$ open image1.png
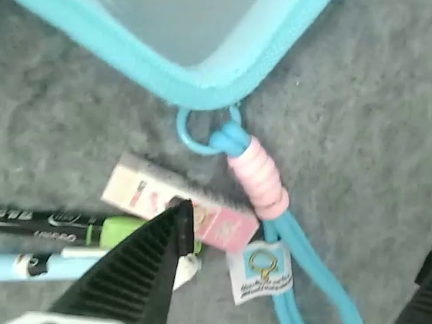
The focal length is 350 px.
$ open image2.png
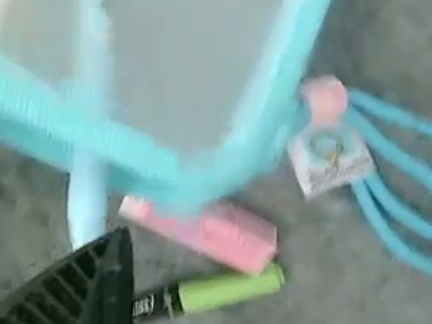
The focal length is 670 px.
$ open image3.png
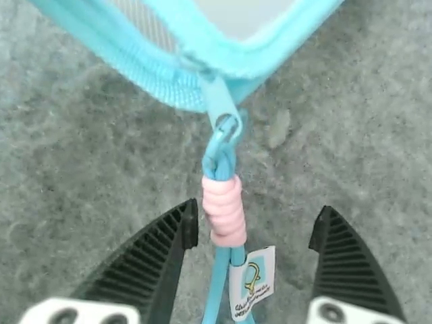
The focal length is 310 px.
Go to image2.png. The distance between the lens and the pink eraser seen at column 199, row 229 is 25.2 cm.
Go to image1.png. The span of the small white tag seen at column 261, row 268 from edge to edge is 3.0 cm.
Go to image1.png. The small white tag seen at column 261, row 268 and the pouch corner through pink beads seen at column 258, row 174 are 5.4 cm apart.
